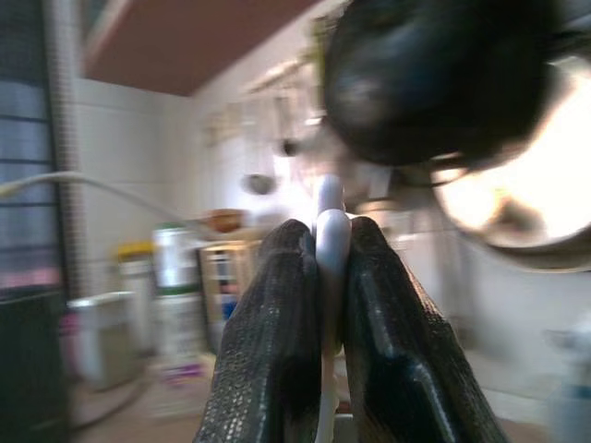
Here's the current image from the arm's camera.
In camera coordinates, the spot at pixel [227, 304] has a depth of 70.0 cm.
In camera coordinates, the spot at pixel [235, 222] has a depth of 82.8 cm.
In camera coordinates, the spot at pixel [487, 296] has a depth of 53.9 cm.
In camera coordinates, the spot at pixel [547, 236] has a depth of 41.4 cm.
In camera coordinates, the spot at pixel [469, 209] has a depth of 49.5 cm.
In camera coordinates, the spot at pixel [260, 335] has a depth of 5.9 cm.
